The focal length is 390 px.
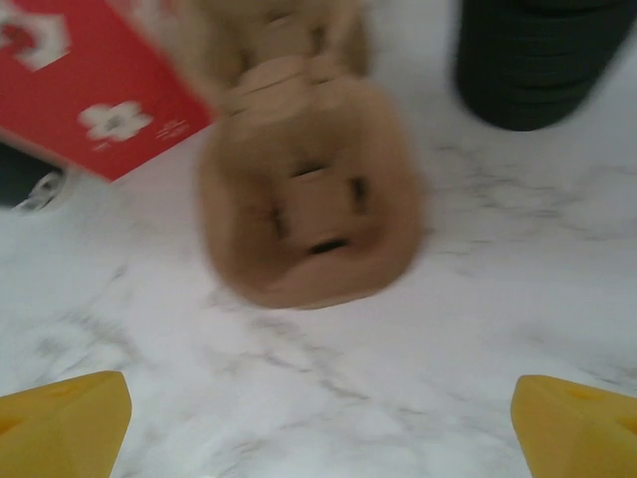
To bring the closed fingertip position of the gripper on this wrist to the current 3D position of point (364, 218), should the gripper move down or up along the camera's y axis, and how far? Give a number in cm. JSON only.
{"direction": "up", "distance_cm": 4.9}

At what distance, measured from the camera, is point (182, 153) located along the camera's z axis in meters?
0.303

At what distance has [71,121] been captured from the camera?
24.2 cm

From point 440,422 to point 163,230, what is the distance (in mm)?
228

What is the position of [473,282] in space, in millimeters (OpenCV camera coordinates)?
(92, 24, 231)

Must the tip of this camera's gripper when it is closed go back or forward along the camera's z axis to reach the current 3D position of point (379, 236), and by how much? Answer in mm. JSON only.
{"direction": "forward", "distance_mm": 87}

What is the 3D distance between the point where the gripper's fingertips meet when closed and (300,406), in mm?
164

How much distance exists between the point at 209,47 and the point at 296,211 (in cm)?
10.6

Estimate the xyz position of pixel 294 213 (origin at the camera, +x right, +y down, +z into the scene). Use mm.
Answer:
(-14, -16, 220)

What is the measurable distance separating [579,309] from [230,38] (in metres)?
0.257

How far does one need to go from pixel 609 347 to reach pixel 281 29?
0.869 feet

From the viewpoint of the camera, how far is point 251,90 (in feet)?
0.646

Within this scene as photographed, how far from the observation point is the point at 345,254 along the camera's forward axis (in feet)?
0.585

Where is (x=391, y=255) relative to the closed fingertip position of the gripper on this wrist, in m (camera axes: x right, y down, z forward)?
(0.030, -0.031, 0.070)

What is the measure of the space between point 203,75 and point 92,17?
0.189 feet

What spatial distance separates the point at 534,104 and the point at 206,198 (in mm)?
184

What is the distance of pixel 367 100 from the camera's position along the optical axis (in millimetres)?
178

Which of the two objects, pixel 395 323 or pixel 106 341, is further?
pixel 106 341

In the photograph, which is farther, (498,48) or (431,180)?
(431,180)

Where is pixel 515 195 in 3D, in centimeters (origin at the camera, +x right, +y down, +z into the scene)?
(11.8, -2.8, 23.5)

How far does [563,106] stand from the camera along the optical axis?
0.716 ft

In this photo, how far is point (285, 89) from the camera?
0.628ft

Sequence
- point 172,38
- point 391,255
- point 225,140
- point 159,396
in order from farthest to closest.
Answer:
point 159,396, point 172,38, point 225,140, point 391,255

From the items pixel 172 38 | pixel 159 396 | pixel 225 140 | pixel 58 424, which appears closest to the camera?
pixel 58 424

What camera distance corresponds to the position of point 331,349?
0.245 meters

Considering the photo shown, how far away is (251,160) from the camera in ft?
0.695
